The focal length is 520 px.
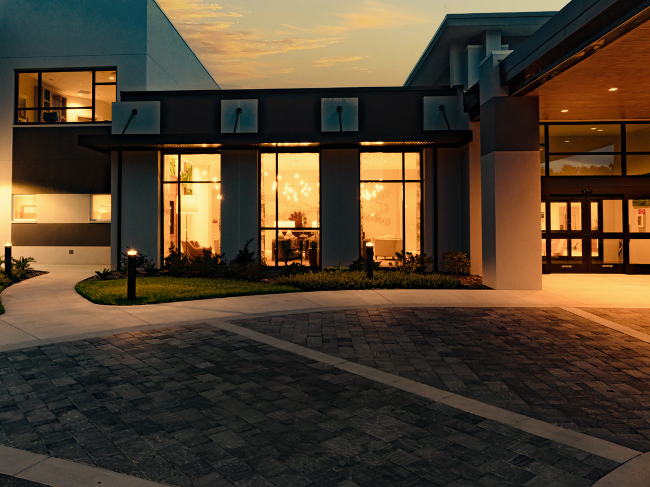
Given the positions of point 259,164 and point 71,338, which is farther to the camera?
point 259,164

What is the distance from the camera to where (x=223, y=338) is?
815cm

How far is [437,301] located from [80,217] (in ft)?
47.3

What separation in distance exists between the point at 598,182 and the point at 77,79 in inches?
777

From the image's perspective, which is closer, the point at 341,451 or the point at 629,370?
the point at 341,451

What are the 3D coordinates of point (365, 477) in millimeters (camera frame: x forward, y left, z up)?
(4015, -285, -1732)

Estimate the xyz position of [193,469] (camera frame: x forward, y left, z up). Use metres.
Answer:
(4.04, 1.02, -1.72)

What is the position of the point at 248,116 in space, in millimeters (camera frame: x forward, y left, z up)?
(16592, 2553, 4198)

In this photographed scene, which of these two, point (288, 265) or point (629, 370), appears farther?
point (288, 265)

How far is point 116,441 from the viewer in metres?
4.46

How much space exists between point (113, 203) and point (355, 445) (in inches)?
595

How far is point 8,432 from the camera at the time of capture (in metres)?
4.60

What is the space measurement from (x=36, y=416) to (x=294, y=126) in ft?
43.2

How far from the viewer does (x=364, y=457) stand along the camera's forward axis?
4.32 m

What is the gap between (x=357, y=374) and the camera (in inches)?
254

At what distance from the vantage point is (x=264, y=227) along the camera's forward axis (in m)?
17.1

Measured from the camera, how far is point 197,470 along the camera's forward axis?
4.03 metres

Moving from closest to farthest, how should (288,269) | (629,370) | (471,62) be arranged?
(629,370)
(288,269)
(471,62)

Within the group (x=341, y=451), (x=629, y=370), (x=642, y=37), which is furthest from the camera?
(x=642, y=37)

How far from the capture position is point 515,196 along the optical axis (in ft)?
45.7

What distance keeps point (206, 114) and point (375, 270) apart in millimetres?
7508

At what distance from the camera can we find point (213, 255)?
17.0 m

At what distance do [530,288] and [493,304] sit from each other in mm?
2965
